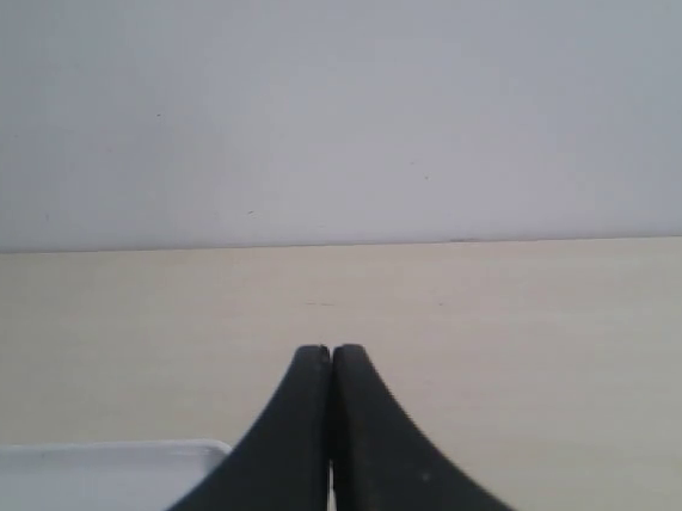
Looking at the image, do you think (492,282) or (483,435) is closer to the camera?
(483,435)

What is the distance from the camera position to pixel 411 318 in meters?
0.575

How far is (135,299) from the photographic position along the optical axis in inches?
24.47

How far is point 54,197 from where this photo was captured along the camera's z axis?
0.720 meters

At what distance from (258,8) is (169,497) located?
0.474 m

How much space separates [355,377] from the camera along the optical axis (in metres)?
0.101

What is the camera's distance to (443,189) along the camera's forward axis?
0.708m

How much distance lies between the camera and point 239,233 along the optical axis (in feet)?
2.431

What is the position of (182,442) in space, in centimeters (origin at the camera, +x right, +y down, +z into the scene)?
(-11.1, 13.0, 41.8)

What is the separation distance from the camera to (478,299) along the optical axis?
60.6cm

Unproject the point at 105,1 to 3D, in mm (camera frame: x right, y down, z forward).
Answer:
(-249, -269, 610)

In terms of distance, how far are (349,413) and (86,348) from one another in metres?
0.513

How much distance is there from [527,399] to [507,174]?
31.3 cm

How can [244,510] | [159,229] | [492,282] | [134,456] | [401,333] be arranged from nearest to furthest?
[244,510] → [134,456] → [401,333] → [492,282] → [159,229]

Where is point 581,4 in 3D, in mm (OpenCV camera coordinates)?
(247, -259, 606)

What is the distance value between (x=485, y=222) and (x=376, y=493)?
685 mm

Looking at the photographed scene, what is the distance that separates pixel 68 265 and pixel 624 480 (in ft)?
1.984

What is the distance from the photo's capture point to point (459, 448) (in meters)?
0.423

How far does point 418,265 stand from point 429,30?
0.845ft

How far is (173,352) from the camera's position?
1.749 ft

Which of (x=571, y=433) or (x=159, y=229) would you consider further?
(x=159, y=229)

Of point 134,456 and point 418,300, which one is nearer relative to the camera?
point 134,456

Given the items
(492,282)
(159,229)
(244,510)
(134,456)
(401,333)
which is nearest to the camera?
(244,510)
